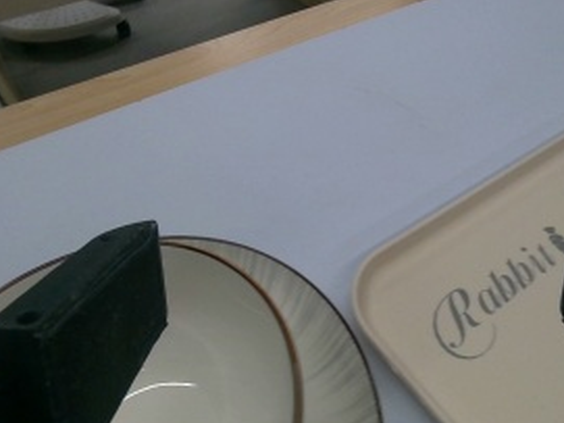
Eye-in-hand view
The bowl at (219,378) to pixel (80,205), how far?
roughly 15.1 centimeters

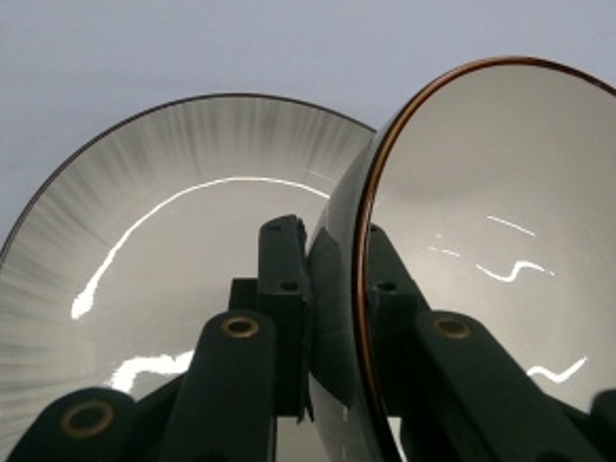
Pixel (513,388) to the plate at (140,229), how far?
roughly 14.2 centimeters

